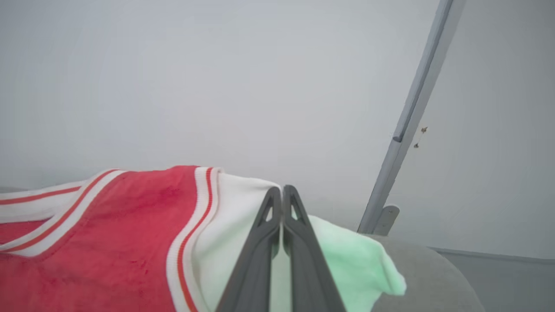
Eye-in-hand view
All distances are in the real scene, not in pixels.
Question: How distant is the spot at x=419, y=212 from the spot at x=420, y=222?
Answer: Around 4.2 cm.

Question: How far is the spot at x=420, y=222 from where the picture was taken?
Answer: Around 55.2 cm.

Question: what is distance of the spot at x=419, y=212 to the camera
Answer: Around 53.2 cm.

